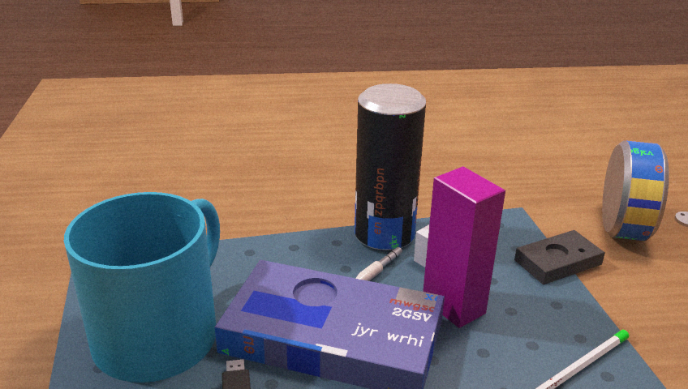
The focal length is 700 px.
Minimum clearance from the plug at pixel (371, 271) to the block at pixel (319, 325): 18 mm
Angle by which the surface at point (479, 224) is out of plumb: 0°
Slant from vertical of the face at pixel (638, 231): 24°
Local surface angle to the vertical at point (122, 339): 0°
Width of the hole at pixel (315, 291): 32 mm
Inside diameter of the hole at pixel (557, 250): 18 mm
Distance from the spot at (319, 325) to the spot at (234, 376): 65 mm
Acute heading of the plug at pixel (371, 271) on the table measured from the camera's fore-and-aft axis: 39°
